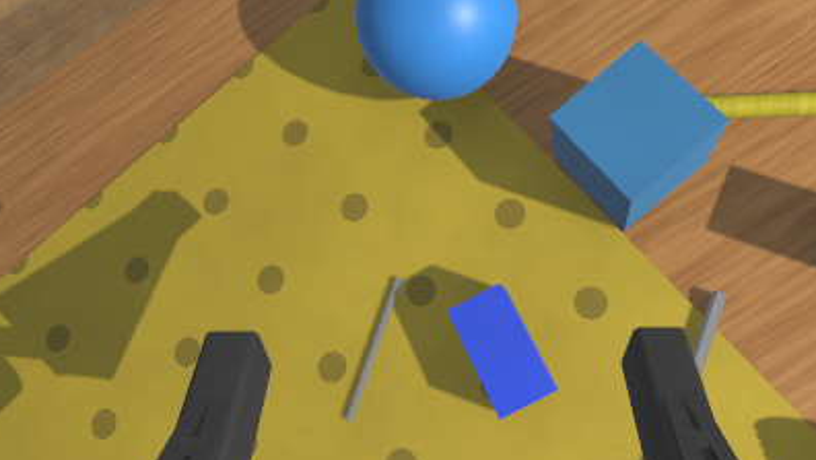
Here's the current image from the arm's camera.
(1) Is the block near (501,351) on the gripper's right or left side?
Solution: Right.
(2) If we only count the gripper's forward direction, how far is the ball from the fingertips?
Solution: About 0.146 m.
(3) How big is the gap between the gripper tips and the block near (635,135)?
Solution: About 0.131 m.
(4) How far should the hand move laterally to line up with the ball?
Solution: Left: 0.004 m.
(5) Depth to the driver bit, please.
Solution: About 0.251 m.
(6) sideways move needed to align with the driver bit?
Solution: Left: 0.033 m.
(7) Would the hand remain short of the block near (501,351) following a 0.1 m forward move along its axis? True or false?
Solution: False.
